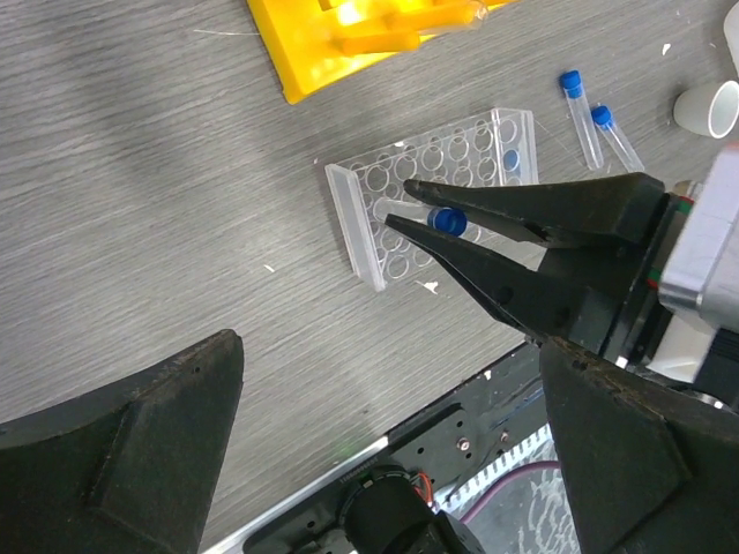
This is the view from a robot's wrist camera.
The distance from the camera to the surface at (529, 424) is 0.468 meters.
The distance from the camera to the surface at (692, 492) is 0.069 meters.
The distance from the camera to the surface at (357, 167) is 0.309 meters.
The distance from the camera to the surface at (318, 117) is 0.289 meters.
